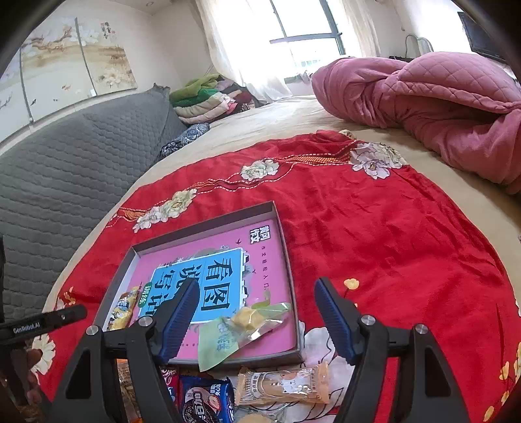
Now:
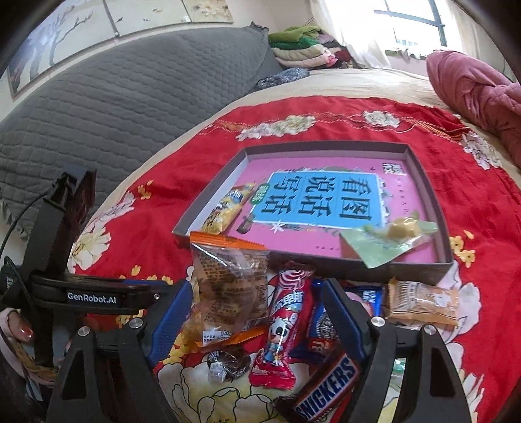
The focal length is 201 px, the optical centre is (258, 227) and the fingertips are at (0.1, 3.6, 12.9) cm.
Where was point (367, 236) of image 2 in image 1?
[221, 327]
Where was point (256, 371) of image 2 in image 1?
out of view
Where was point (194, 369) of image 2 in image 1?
out of view
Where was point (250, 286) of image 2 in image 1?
[123, 391]
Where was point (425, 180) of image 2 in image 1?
[283, 245]
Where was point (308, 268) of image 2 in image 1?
[171, 368]
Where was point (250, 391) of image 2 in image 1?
out of view
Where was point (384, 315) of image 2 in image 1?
[233, 403]
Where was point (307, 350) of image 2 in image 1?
out of view
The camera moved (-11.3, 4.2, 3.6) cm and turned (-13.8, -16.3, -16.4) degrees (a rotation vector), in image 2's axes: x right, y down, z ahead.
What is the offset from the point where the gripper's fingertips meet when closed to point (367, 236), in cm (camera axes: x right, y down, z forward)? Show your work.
Match in image 1: (221, 327)
Lens distortion: too large to triangulate
Depth by eye ≈ 17.4 cm
Right of the camera ≈ 10.6 cm
Down from the camera ≈ 0.8 cm
From the fingertips = (right, down, depth) - fingertips = (10.6, 0.8, 17.4) - (0.1, 3.6, 12.9) = (10.5, -2.8, 4.5) cm
Would closing now pinch that exact spot? no
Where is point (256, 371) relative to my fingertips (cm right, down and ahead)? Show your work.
Match in image 1: out of view, so can't triangulate
Depth by eye ≈ 12.2 cm
Right of the camera ≈ -0.1 cm
Down from the camera ≈ 10.8 cm
From the fingertips = (right, down, depth) - fingertips = (-0.1, 10.8, 12.2) - (0.1, 3.6, 12.9) = (-0.2, 7.2, -0.7) cm
Would closing now pinch that exact spot? no
